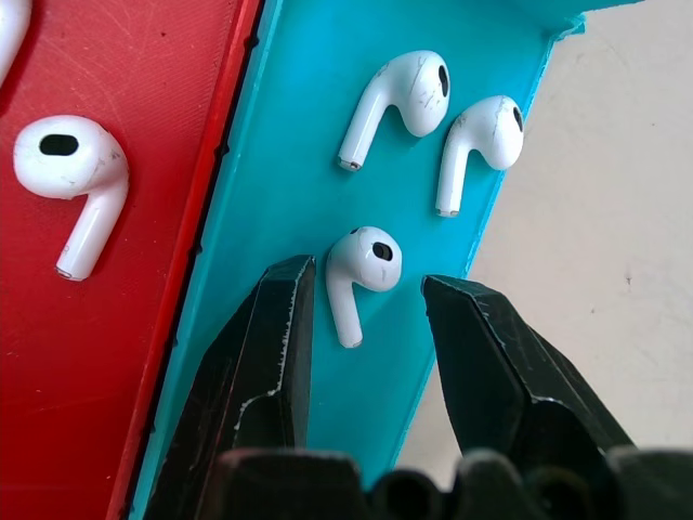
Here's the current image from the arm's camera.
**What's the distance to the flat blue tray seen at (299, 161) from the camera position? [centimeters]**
Approximately 9.9cm.

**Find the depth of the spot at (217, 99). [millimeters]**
84mm.

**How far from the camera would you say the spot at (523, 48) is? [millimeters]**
The camera is 116mm from the spot at (523, 48).

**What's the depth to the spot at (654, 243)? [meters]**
About 0.147m.

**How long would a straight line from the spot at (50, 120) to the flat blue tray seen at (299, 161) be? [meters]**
~0.048m

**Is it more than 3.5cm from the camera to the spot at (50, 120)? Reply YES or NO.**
YES

